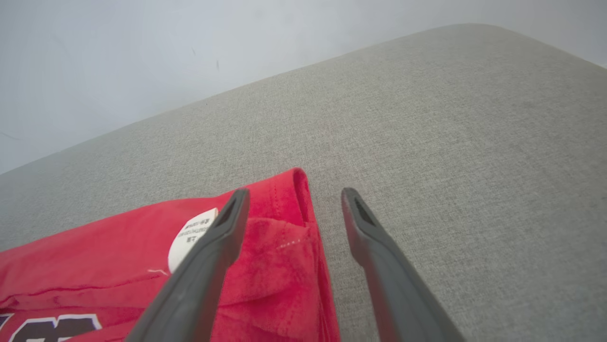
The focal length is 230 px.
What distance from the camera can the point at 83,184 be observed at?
0.789ft

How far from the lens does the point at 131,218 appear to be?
0.168m

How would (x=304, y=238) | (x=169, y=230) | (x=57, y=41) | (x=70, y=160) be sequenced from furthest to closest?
1. (x=57, y=41)
2. (x=70, y=160)
3. (x=169, y=230)
4. (x=304, y=238)

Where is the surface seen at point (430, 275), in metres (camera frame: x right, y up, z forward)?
(0.063, -0.053, 0.114)

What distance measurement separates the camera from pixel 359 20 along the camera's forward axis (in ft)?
1.443

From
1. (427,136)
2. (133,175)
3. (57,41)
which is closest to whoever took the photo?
(427,136)

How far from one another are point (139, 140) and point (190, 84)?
0.252 meters

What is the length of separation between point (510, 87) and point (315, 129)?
0.169 m

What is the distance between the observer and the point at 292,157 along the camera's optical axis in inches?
7.45

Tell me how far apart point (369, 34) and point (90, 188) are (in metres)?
0.504

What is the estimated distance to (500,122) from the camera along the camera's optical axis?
16.7 cm

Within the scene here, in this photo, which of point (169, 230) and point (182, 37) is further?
point (182, 37)

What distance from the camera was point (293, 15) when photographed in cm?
42.4

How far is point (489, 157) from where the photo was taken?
14.9cm

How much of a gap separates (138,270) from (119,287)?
1.3cm

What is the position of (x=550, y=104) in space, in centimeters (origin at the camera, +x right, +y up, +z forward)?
(19.0, 4.9, 17.0)

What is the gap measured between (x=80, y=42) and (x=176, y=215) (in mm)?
490

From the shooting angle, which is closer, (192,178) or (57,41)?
(192,178)

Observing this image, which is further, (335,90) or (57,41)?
(57,41)

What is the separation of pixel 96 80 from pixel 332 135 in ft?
1.769

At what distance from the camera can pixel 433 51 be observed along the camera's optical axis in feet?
0.882

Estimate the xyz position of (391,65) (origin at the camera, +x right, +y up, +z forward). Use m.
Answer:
(0.101, 0.116, 0.263)

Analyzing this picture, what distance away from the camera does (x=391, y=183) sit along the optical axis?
0.499 feet
